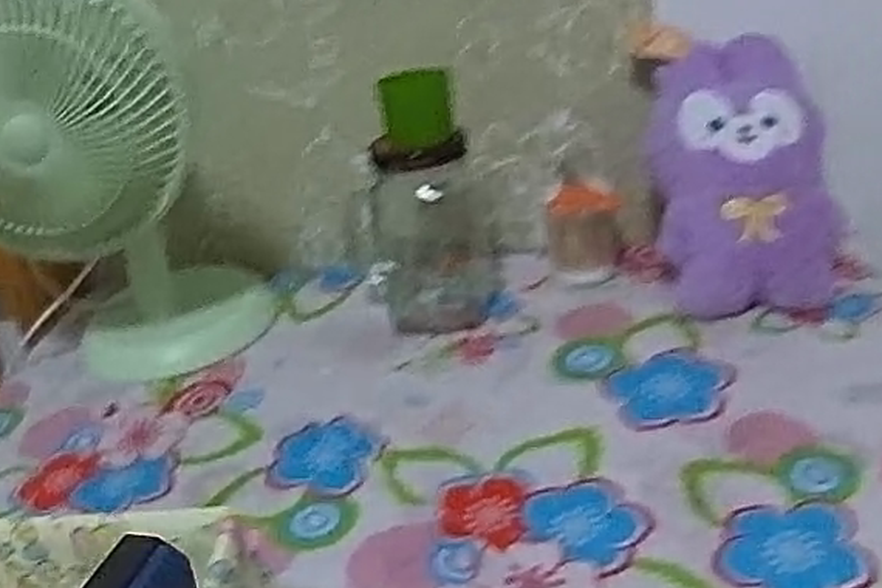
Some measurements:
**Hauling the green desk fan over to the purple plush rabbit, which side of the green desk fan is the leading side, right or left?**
right

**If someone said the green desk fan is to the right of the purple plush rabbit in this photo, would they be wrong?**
yes

